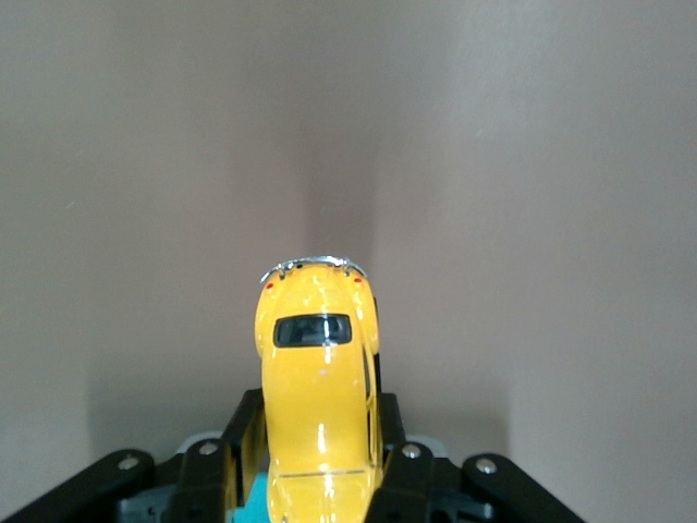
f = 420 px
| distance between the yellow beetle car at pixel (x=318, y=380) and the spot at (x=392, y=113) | 21.2 centimeters. |
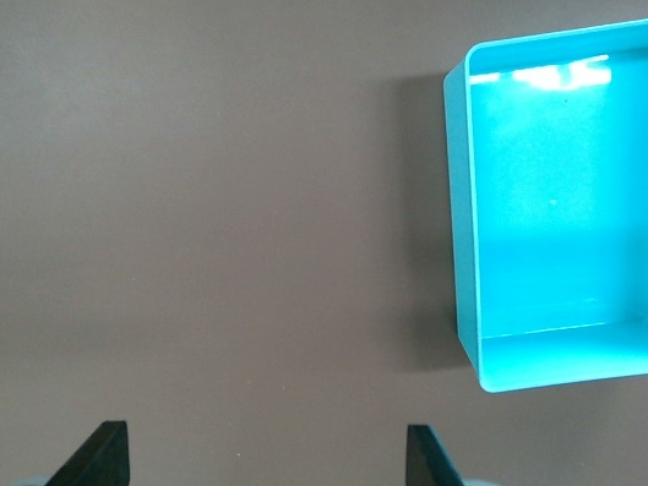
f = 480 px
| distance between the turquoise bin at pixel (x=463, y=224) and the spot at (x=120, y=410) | 45.7 centimeters. |
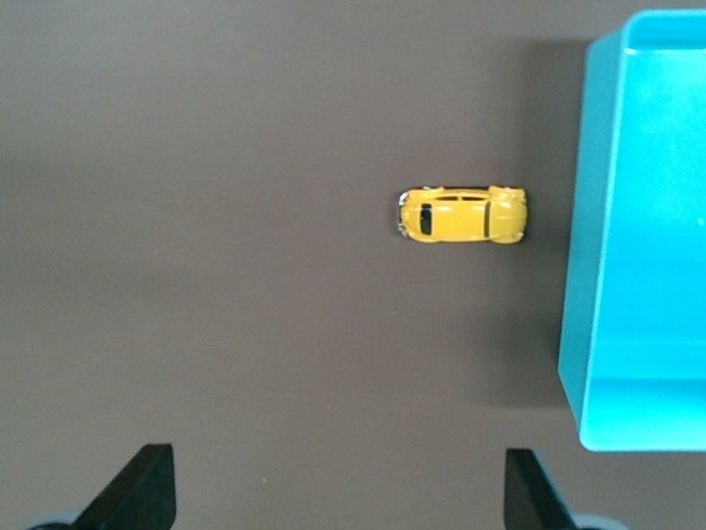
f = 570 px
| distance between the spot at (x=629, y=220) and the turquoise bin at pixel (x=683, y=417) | 17.1 centimeters. |
